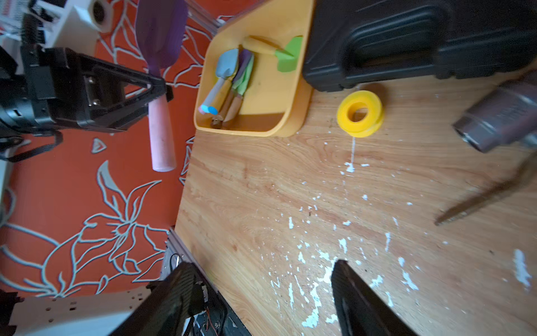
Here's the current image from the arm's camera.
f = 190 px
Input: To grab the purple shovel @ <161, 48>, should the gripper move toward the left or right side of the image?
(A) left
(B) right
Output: (A) left
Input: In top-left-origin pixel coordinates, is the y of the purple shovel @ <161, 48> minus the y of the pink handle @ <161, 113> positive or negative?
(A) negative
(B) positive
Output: (A) negative
